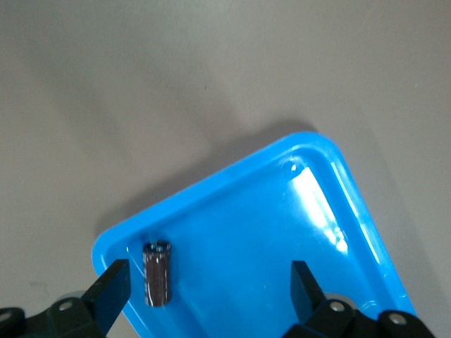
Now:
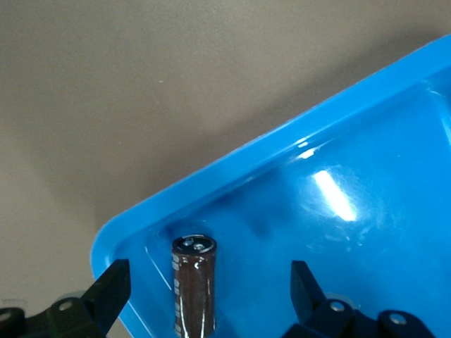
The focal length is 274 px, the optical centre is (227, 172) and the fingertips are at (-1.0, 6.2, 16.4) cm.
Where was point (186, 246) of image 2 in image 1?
[151, 249]
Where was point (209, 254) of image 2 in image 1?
[166, 253]
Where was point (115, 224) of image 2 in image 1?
[107, 236]
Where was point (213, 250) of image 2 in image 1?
[169, 251]
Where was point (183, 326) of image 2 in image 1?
[149, 297]
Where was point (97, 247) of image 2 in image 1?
[95, 249]
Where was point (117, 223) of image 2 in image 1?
[108, 235]
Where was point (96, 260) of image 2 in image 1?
[95, 258]
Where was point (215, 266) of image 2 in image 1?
[170, 260]
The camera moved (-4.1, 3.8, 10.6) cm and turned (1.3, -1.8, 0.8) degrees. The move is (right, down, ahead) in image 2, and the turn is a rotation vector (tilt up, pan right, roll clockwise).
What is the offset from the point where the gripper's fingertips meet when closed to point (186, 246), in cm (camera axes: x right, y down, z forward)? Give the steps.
Same point in image 1: (151, 249)
Lens distortion: small
Corrected for the turn = (151, 249) rotated by (-1.3, 1.8, -0.8) degrees = (161, 256)
Parallax in x = 161 - 186 = -25 px
Pixels from centre = 161 - 227 = -66 px
Depth = (focal length · move right - pixels from centre · move ahead) / parallax = (274 · (-4.1) - (-66) · 10.6) / (-25) = (-1123.4 - (-699.6)) / (-25) = -423.8 / (-25) = 17.0 cm
Right of the camera = (x - centre x) · depth / focal length = (186 - 227) · 17.0 / 274 = -2.5 cm
Down from the camera = (y - centre y) · depth / focal length = (246 - 172) · 17.0 / 274 = 4.6 cm
Offset = (right, down, depth) - fingertips = (-2.5, 4.6, 17.0) - (-1.0, 6.2, 16.4) = (-1.5, -1.6, 0.6) cm
If I closed now, would that point be between the fingertips? maybe
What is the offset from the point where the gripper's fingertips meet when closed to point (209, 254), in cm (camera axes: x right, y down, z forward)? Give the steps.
Same point in image 1: (166, 253)
Lens distortion: small
Corrected for the turn = (166, 253) rotated by (-1.3, 1.8, -0.8) degrees = (176, 260)
Parallax in x = 176 - 209 = -33 px
Pixels from centre = 176 - 227 = -51 px
Depth = (focal length · move right - pixels from centre · move ahead) / parallax = (274 · (-4.1) - (-51) · 10.6) / (-33) = (-1123.4 - (-540.6)) / (-33) = -582.8 / (-33) = 17.7 cm
Right of the camera = (x - centre x) · depth / focal length = (209 - 227) · 17.7 / 274 = -1.2 cm
Down from the camera = (y - centre y) · depth / focal length = (254 - 172) · 17.7 / 274 = 5.3 cm
Offset = (right, down, depth) - fingertips = (-1.2, 5.3, 17.7) - (-1.0, 6.2, 16.4) = (-0.2, -0.9, 1.3) cm
If I closed now, would that point be between the fingertips? maybe
